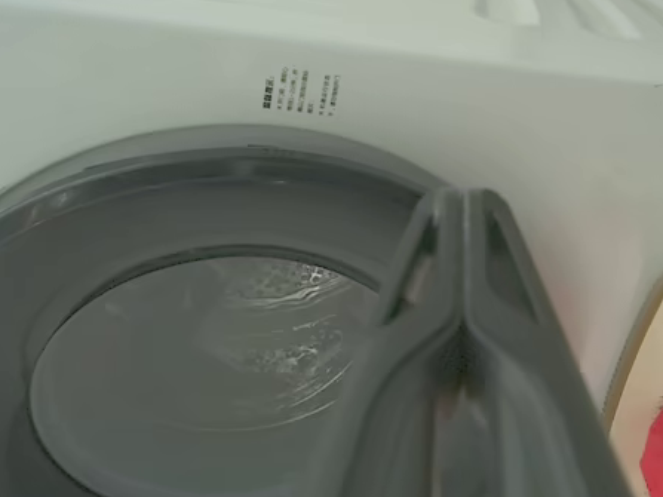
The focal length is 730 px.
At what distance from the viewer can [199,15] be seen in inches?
14.83

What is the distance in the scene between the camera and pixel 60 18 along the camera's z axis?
0.367 meters

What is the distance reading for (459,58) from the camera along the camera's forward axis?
396mm

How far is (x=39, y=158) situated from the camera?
1.336ft

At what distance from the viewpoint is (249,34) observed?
14.88 inches

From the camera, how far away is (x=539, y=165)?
444 millimetres

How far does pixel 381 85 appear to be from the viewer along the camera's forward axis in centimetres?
39.9
